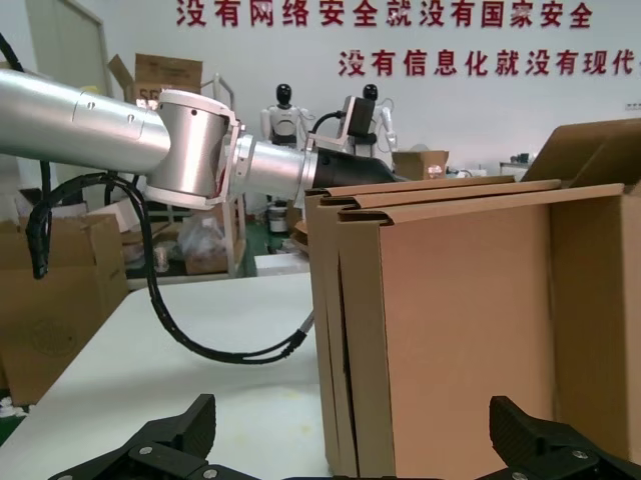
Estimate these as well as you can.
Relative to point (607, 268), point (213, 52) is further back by 347.4 cm.
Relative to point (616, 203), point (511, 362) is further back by 3.7 cm.
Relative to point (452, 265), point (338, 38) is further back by 355.8 cm.
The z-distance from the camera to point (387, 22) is 382.0 cm.
